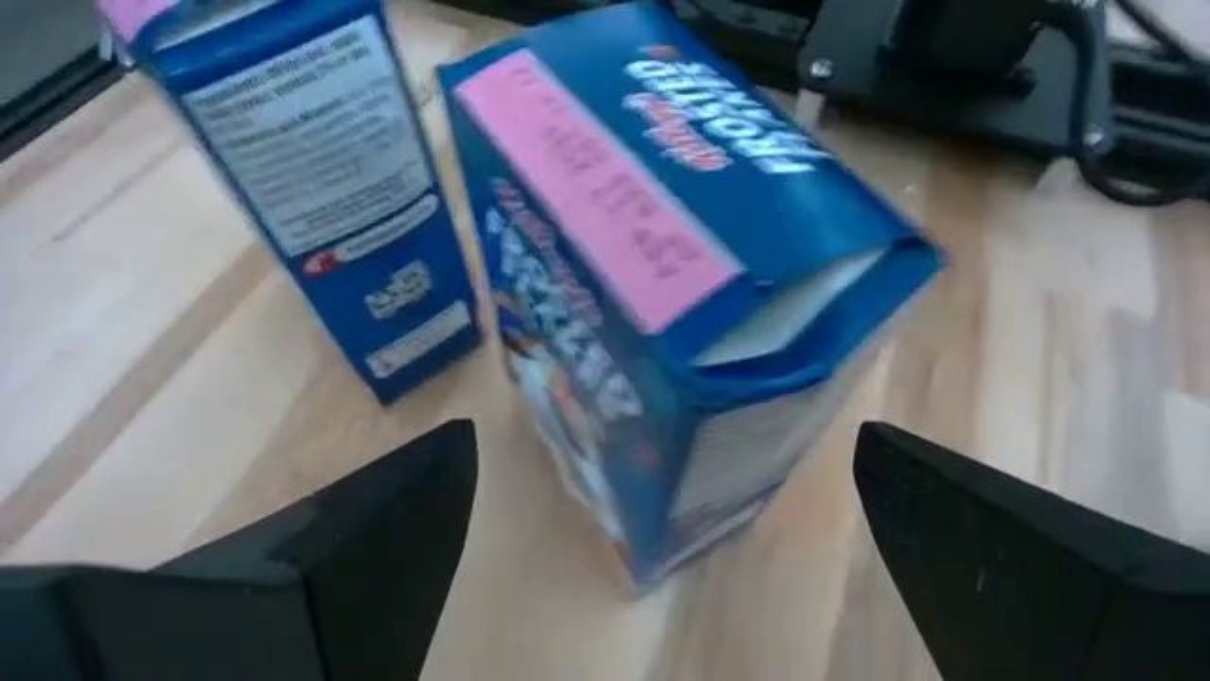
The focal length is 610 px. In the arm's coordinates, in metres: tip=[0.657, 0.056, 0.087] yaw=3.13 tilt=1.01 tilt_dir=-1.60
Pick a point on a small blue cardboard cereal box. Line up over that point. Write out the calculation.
Small blue cardboard cereal box: at (660, 301)
Spot straight below the gripper: (670, 445)
Offset right in the picture ≈ -0.005 m
Offset up in the picture ≈ -0.003 m
Picture right, in the arm's axes = (cos(yaw), sin(yaw)) = (cos(3.13), sin(3.13)) = (-1.000, 0.012)
Picture up, in the arm's axes = (-sin(yaw), cos(yaw)) = (-0.012, -1.000)
Move = offset right × picture right + offset up × picture up = -0.005 × (-1.000, 0.012) + (-0.003) × (-0.012, -1.000) = (0.005, 0.003) m
Target = tip + move = (0.657, 0.056) + (0.005, 0.003) = (0.662, 0.059) m
Distance to move = √(0.005² + 0.003²) = 0.006 m
Lined up before moving (within 0.02 m)? 0.006 < 0.02, so yes
